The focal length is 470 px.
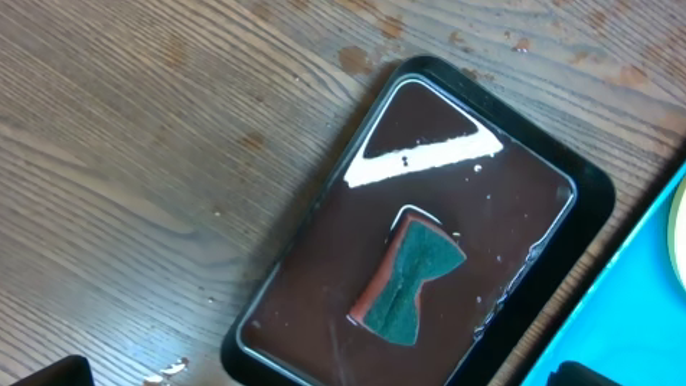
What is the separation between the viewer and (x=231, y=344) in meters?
0.359

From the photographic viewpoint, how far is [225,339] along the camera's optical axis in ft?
1.166

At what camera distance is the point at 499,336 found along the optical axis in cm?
37.1

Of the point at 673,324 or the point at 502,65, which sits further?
the point at 673,324

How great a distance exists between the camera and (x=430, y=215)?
1.205 ft

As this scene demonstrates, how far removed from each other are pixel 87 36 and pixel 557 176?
368 mm

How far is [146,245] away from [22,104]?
0.137 metres

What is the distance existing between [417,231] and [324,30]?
166 mm

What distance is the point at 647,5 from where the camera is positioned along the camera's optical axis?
36.8 cm

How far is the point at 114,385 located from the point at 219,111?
0.236 meters

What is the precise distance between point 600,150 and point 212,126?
300mm

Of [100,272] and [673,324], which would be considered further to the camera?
[673,324]

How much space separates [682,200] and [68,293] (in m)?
0.485

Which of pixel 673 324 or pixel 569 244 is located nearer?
pixel 569 244

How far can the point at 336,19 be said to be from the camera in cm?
35.0

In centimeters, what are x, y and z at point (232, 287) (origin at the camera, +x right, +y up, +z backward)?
(-8.7, -7.5, -36.3)

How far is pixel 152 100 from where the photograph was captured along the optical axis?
34.5cm

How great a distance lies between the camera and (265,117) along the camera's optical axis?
0.353 meters

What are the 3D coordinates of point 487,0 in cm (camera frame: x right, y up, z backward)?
(10.7, 14.2, -35.8)

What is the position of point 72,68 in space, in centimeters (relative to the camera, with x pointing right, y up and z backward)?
(-19.9, 9.2, -33.8)

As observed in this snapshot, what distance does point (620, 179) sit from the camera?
0.379 m
